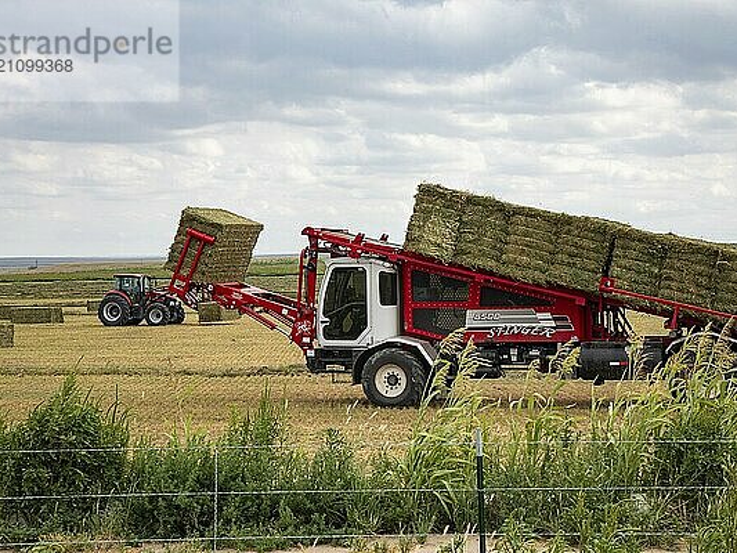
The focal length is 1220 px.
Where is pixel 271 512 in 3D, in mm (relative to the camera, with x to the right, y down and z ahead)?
(-798, 1943, 10090)

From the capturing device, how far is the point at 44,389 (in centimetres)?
2296

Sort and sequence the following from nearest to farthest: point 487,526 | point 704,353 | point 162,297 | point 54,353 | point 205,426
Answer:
point 487,526 < point 704,353 < point 205,426 < point 54,353 < point 162,297

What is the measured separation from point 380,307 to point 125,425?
7.55 m

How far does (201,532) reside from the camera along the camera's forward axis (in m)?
9.90

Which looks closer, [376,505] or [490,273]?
[376,505]

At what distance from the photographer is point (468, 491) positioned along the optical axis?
1012cm

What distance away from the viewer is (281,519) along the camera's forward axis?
32.4ft

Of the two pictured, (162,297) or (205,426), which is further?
(162,297)

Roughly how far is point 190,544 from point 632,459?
373 cm

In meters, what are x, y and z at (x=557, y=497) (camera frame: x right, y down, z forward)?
(1.56, 1.81, 10.03)

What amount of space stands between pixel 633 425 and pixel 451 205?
845 centimetres

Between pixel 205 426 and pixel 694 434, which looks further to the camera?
pixel 205 426

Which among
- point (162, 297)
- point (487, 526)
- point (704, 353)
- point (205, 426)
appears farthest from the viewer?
point (162, 297)

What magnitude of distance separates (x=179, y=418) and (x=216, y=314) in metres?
31.8

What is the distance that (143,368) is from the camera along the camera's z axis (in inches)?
1066

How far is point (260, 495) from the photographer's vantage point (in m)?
10.1

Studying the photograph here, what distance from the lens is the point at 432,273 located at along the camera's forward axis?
62.4ft

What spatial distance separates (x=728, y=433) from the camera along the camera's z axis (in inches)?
411

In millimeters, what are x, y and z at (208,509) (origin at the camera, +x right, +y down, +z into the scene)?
(-1312, 1905, 10020)

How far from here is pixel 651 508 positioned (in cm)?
997

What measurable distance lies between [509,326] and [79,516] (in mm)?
10043

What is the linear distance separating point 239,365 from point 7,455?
18.1 metres
